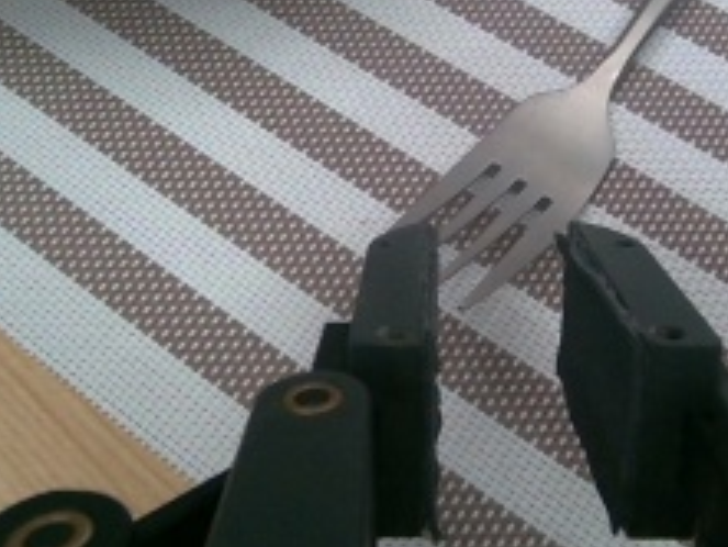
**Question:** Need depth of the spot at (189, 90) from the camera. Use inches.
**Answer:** 6.0

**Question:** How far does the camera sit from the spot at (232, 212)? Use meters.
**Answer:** 0.143

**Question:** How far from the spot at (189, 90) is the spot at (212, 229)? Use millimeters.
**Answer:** 32

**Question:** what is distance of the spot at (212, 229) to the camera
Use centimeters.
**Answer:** 14.2

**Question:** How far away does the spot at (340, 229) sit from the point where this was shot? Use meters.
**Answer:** 0.139

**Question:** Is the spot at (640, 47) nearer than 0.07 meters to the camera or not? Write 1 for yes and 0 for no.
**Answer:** 0

